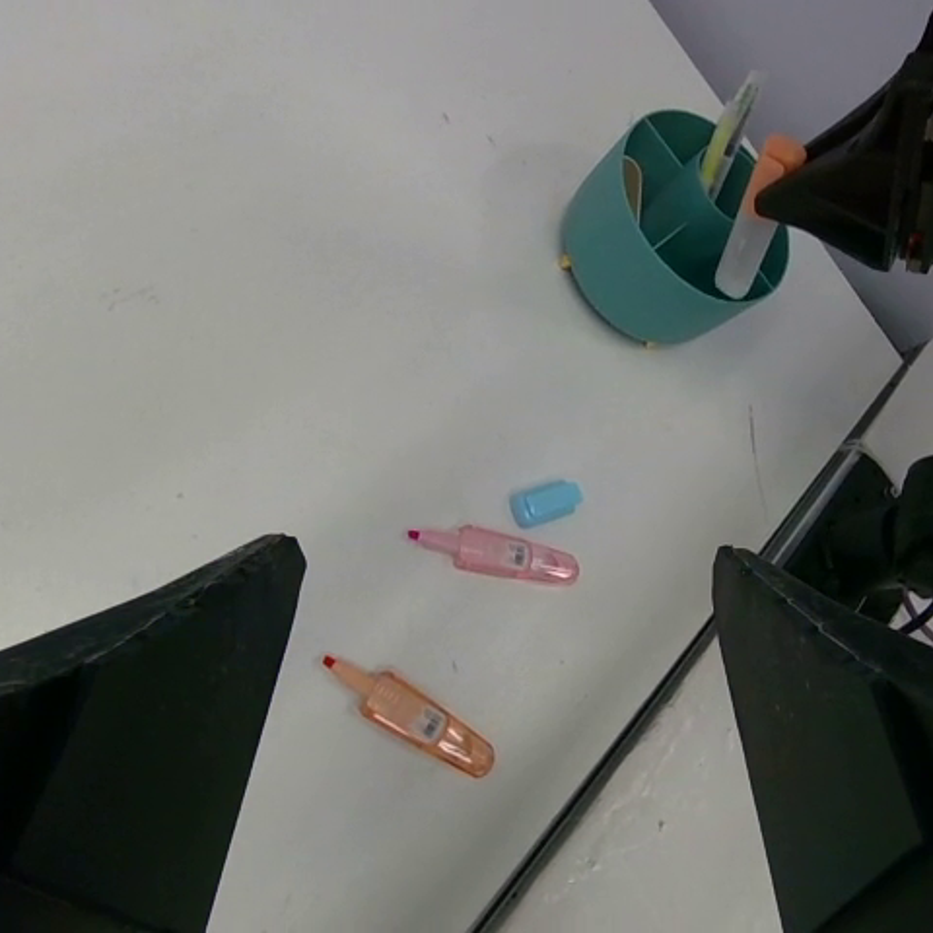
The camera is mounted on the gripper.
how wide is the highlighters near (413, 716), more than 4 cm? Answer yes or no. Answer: no
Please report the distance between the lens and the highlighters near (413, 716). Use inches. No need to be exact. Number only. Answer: 16
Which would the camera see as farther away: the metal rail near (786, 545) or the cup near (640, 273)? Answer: metal rail
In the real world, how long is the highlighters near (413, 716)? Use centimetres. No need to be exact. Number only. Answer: 11
